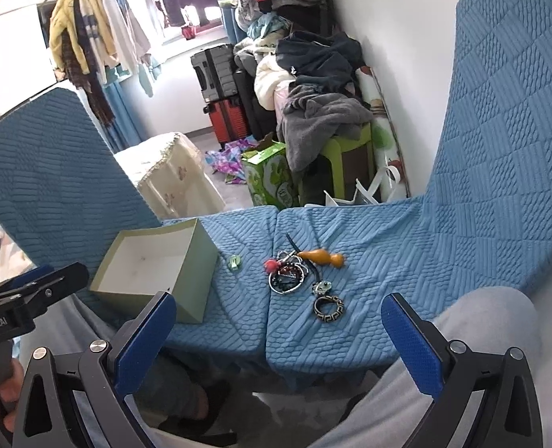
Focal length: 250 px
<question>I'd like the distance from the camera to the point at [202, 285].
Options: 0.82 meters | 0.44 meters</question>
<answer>0.44 meters</answer>
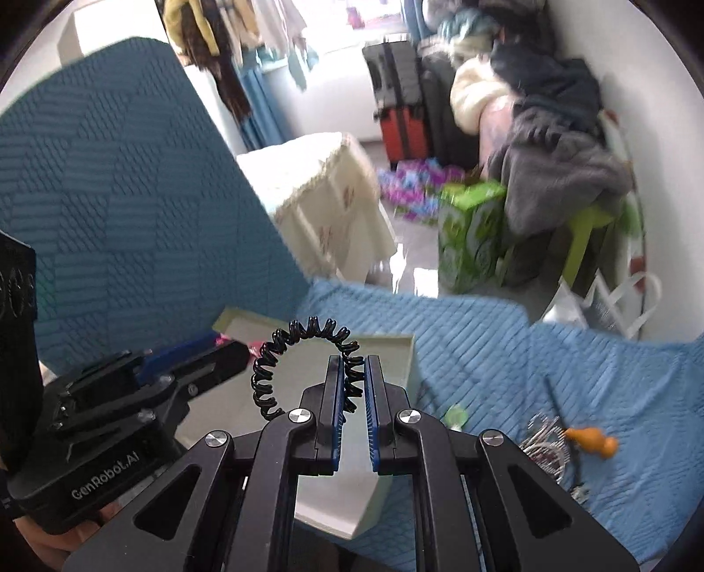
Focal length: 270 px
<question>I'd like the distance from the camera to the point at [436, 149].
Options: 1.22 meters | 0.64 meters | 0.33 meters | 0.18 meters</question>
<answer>1.22 meters</answer>
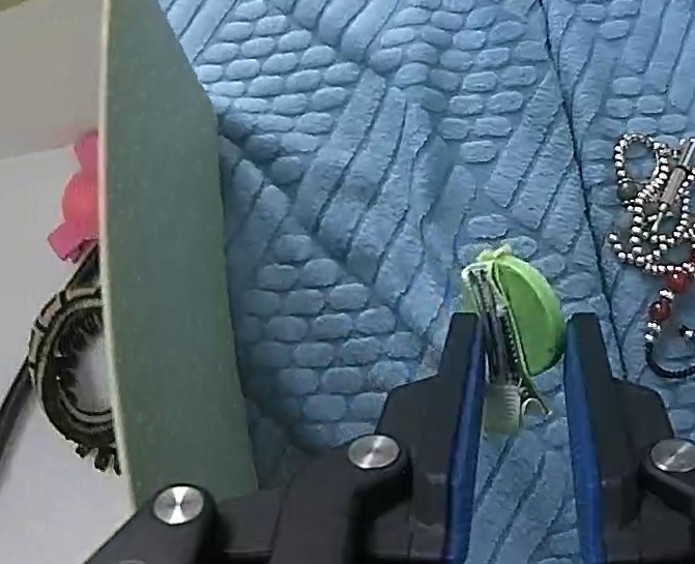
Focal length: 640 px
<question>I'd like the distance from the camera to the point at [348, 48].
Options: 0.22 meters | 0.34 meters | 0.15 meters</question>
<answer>0.22 meters</answer>
